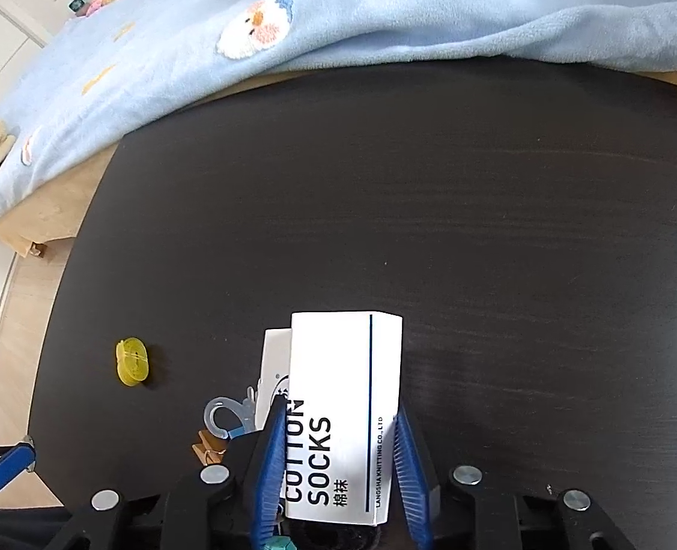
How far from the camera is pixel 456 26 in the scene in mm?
205

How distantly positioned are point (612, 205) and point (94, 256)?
395 millimetres

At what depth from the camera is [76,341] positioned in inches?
10.28

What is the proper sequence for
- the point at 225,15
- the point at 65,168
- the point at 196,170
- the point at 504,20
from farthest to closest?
1. the point at 65,168
2. the point at 225,15
3. the point at 196,170
4. the point at 504,20

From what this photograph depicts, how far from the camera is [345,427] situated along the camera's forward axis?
100 mm

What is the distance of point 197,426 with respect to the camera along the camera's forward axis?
0.18 m

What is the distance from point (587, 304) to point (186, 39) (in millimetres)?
423

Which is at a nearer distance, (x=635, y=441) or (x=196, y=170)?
(x=635, y=441)

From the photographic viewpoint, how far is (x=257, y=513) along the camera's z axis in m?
0.07

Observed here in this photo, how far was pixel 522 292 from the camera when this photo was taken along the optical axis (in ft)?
0.49

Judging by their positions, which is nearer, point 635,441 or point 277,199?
point 635,441

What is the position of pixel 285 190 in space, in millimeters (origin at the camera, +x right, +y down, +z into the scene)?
(-33, -54, 227)

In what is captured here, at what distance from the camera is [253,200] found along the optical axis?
0.23 meters

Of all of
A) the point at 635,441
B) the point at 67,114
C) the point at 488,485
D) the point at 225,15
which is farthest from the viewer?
the point at 67,114

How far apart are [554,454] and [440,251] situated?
0.11 m

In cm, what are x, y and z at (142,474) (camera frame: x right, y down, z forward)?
(-12.7, 12.4, 18.6)

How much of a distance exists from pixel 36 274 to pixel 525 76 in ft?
5.64

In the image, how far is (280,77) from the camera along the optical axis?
28.8 cm

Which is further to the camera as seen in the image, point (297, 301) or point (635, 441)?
point (297, 301)

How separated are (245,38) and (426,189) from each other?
0.748 ft

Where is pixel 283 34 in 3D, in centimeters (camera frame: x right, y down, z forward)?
(-4.4, -20.1, 25.7)

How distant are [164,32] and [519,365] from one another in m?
0.57

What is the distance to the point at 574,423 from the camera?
12.0cm
